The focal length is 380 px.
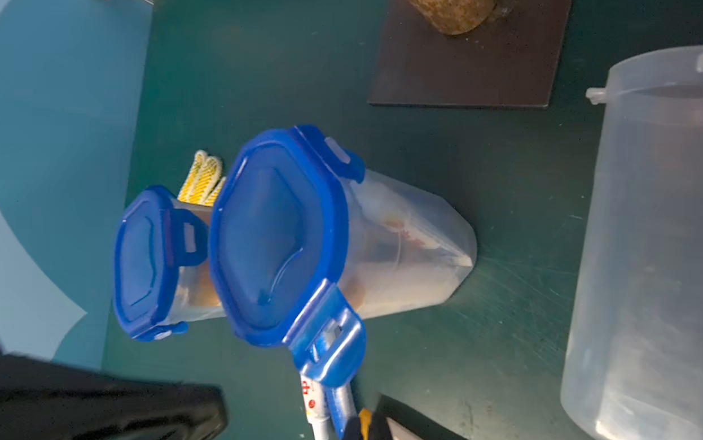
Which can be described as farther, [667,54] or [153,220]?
[153,220]

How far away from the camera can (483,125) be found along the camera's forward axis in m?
0.256

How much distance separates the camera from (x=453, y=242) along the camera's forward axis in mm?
221

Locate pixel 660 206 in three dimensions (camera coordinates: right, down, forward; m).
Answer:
(0.113, -0.004, 0.137)

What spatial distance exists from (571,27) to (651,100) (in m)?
0.112

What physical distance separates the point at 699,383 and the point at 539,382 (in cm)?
9.3

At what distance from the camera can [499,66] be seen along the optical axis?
0.251m

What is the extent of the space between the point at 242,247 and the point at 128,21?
70.4 centimetres

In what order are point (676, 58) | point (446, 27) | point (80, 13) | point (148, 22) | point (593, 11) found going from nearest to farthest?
point (676, 58), point (593, 11), point (446, 27), point (80, 13), point (148, 22)

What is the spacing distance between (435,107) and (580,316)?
169 mm

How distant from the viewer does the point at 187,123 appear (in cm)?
54.3

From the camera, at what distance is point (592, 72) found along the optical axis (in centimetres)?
21.7

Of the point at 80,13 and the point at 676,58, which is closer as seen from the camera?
the point at 676,58

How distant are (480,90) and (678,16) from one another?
0.342 feet

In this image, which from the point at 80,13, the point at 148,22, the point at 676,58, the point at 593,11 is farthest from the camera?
the point at 148,22

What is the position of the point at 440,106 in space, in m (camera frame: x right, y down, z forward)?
(0.065, -0.077, 0.278)

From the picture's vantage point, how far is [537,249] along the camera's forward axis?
0.225m

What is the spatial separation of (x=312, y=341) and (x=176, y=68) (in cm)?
57.9

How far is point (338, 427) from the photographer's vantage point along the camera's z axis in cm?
28.8

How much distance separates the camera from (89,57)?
2.134ft

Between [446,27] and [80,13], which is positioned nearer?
[446,27]

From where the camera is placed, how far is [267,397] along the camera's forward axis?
367 mm

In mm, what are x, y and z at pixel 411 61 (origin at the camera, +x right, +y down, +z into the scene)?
(47, -115, 298)
